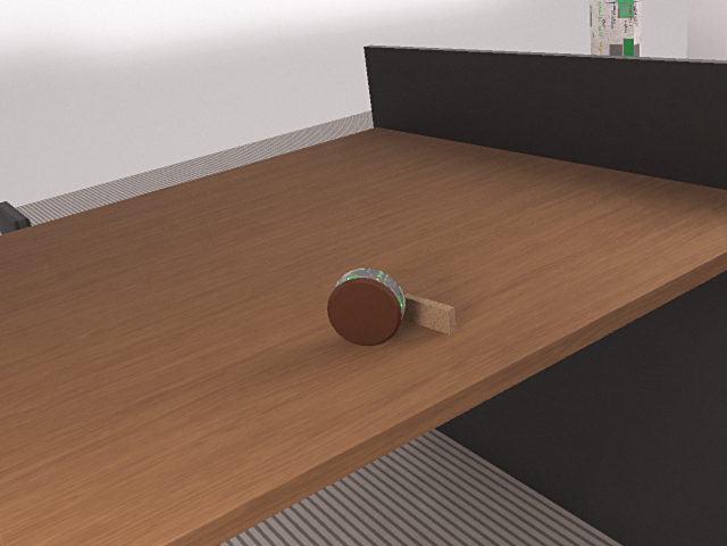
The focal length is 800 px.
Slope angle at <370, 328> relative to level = 90°
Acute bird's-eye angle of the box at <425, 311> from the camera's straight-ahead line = 41°
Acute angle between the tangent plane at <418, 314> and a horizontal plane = 90°
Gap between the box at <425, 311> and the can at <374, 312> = 2.3 centimeters
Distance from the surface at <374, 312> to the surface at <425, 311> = 7.1 centimeters
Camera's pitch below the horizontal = 23°
